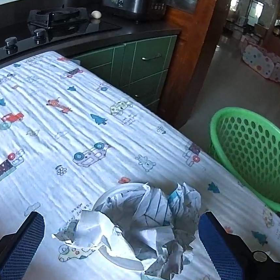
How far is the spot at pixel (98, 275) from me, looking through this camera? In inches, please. 6.2
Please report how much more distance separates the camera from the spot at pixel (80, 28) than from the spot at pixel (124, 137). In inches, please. 15.3
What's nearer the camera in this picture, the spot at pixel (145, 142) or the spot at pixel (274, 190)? spot at pixel (145, 142)
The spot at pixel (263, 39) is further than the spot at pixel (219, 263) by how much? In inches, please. 143.3
